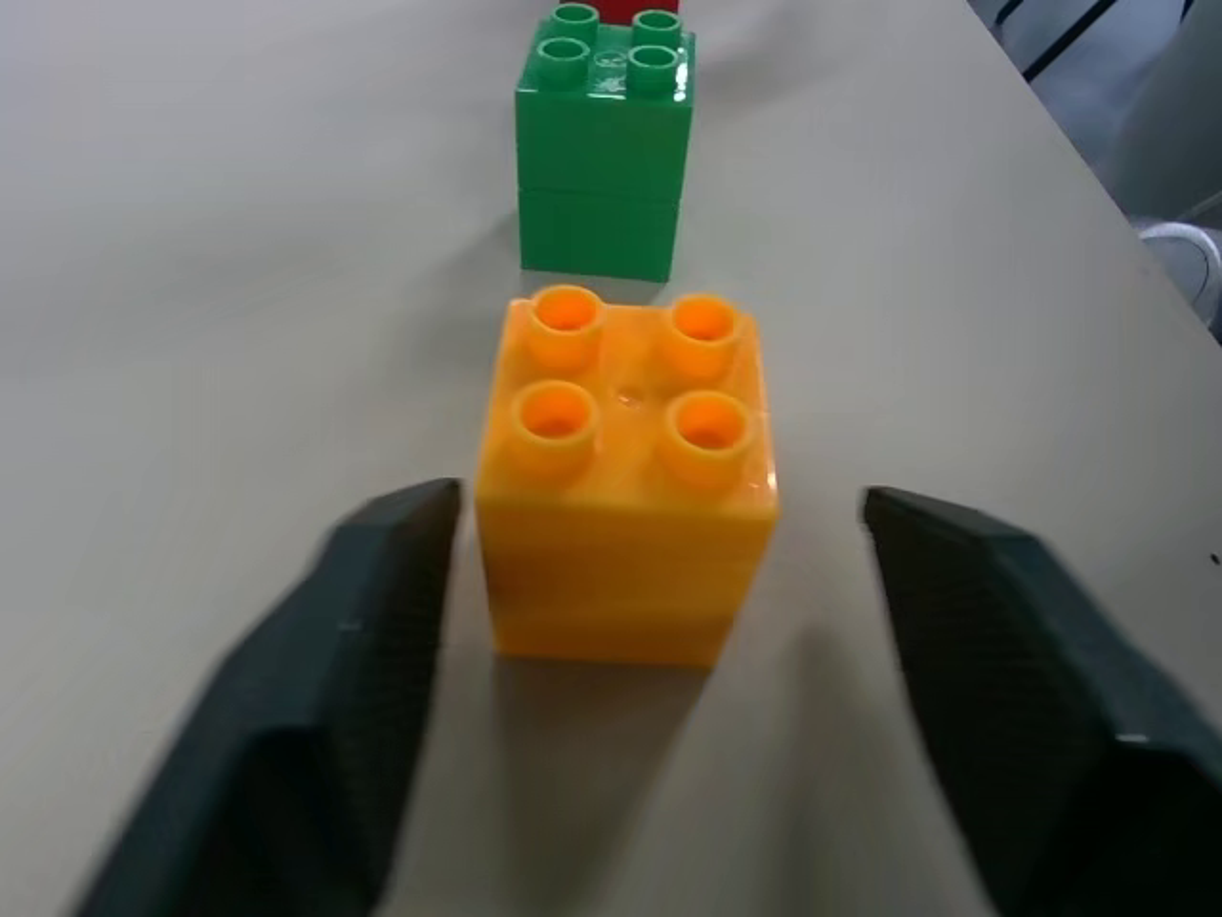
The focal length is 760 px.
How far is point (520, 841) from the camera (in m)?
0.086
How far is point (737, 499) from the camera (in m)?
0.078
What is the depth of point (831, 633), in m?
0.103
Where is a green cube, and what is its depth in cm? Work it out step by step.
Location: (602, 165)
Endpoints: (516, 93), (692, 109)
Apparent size = sqrt((692 - 516)**2 + (109 - 93)**2) = 177 px
Physical size ~ 3.1 cm
Distance = focal length * physical size / apparent size = 760 * 3.1 / 177 = 13.3 cm
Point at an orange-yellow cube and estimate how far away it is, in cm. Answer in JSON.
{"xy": [627, 480], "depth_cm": 7.9}
